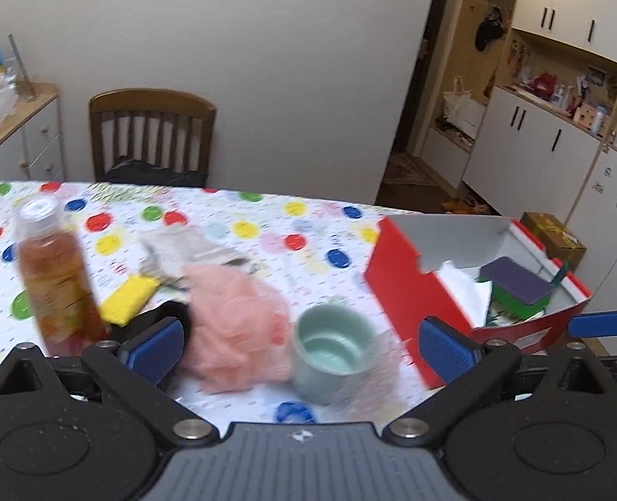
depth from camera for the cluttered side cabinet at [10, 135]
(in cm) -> I'd estimate 66.5 centimetres.
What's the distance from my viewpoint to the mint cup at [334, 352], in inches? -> 15.2 inches or so.
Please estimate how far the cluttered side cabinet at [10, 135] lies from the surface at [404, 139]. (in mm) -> Just about 3111 millimetres.
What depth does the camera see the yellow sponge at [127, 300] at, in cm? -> Maybe 38.6 centimetres.
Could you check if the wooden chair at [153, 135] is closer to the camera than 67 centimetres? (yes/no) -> No
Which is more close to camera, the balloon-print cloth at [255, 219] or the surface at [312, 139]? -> The balloon-print cloth at [255, 219] sits closer.
